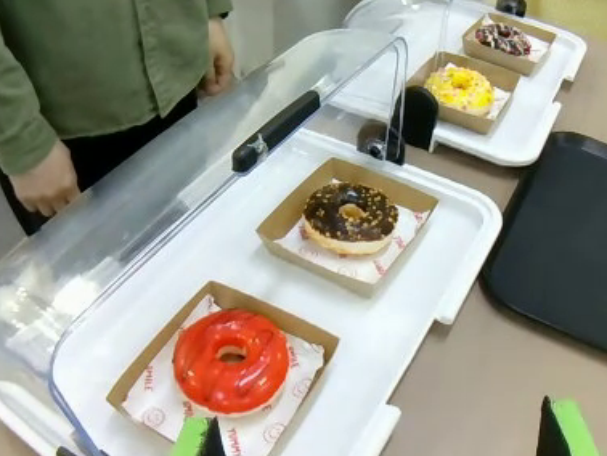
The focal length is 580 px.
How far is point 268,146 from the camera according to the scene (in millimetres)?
370

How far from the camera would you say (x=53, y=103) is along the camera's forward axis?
68.1 cm

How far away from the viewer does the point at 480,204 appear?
59.5 cm

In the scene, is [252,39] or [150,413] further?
[252,39]

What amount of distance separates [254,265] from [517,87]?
516 millimetres

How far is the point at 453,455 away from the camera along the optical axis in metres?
0.418

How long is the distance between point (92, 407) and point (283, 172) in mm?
332

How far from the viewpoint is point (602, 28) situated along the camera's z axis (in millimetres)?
1515

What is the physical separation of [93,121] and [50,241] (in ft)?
1.387

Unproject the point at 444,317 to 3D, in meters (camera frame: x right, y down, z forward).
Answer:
(0.120, 0.076, 0.485)

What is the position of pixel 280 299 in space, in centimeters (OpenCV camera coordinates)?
(-2.1, 6.5, 52.5)

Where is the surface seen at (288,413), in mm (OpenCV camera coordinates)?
(-13, 141, 430)

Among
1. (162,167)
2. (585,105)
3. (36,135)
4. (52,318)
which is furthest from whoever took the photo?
(585,105)

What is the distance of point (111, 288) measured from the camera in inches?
11.60

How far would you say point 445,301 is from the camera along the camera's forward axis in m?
0.500

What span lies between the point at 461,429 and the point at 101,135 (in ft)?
2.030

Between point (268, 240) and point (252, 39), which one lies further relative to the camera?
point (252, 39)

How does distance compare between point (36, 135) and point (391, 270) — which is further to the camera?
point (36, 135)

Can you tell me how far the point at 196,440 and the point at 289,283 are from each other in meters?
0.414

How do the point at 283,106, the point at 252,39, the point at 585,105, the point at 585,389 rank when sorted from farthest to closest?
the point at 252,39
the point at 585,105
the point at 585,389
the point at 283,106

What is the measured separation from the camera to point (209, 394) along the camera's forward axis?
1.377 feet

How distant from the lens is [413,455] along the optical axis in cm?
41.9

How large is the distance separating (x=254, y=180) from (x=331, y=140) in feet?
0.348
